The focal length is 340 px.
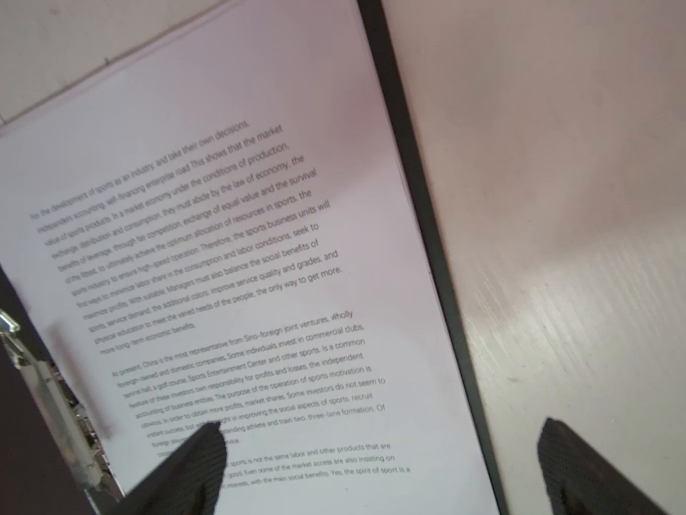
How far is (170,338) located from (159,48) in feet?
0.41

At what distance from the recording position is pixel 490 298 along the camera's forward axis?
132mm

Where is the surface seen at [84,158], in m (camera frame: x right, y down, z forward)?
(-0.119, -0.043, 0.171)

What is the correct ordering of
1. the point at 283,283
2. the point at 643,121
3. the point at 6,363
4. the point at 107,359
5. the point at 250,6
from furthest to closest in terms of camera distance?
1. the point at 6,363
2. the point at 107,359
3. the point at 283,283
4. the point at 250,6
5. the point at 643,121

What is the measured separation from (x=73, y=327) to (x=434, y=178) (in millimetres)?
207

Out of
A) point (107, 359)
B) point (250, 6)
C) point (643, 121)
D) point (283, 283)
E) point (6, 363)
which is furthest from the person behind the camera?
point (6, 363)

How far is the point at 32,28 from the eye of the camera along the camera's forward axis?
0.527 feet

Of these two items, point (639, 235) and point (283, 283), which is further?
point (283, 283)

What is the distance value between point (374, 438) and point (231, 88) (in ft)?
0.53

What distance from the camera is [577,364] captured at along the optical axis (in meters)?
0.13

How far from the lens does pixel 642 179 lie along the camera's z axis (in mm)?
105

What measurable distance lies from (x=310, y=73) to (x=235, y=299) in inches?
3.93

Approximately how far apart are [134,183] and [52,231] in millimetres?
59

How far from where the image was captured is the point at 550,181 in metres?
0.11

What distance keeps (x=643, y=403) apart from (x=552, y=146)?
0.10m

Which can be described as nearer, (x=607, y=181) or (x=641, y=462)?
(x=607, y=181)

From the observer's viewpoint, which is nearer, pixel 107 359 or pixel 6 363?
pixel 107 359

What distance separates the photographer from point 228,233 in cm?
16.0

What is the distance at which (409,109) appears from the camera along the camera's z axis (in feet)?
0.40

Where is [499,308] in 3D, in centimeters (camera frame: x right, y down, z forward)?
(6.4, 1.9, 13.2)

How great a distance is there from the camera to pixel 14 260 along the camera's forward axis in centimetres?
20.3

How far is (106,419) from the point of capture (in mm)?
218

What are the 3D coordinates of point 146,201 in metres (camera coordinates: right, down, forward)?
(-0.090, -0.025, 0.168)
